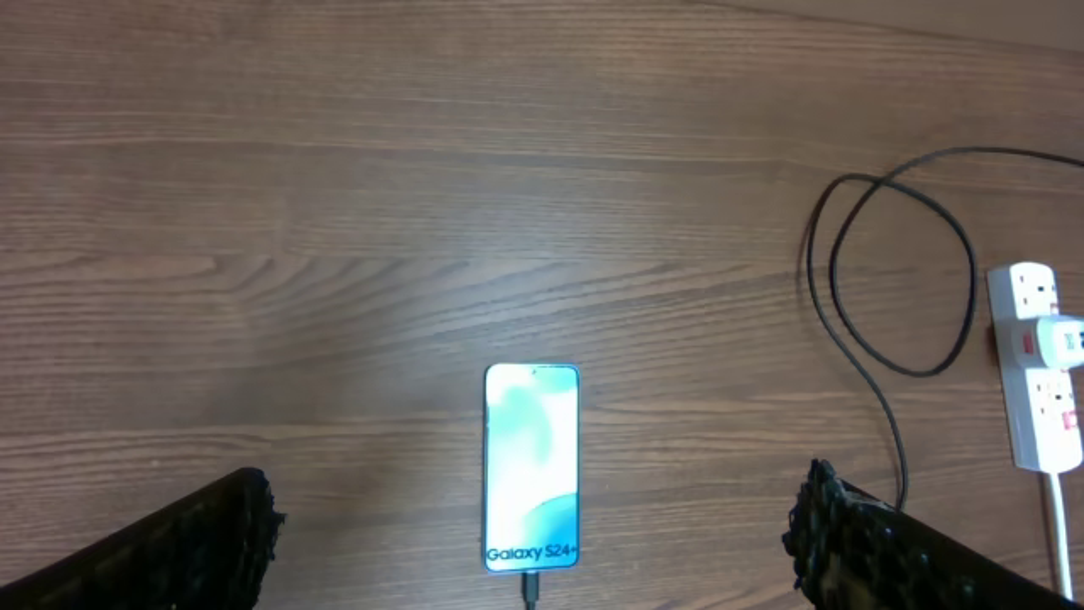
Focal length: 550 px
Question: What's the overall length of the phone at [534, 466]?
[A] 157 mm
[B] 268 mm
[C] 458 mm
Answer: [A] 157 mm

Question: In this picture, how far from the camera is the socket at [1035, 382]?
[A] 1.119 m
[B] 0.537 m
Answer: [B] 0.537 m

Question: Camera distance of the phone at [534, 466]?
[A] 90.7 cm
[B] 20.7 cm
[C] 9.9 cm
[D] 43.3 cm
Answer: [D] 43.3 cm

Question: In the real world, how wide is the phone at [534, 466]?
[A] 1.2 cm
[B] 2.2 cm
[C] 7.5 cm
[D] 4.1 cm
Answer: [C] 7.5 cm

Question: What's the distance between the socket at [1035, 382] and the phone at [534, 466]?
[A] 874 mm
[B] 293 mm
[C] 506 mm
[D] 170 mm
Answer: [C] 506 mm

